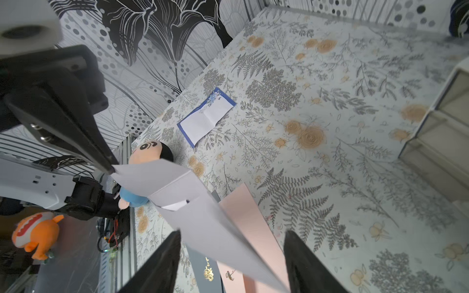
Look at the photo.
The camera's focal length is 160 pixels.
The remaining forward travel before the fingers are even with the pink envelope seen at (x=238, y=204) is 17.6 centimeters.
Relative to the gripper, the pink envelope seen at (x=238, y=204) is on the right.
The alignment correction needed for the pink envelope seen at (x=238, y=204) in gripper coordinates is 1.0 centimeters right and 14.9 centimeters down.
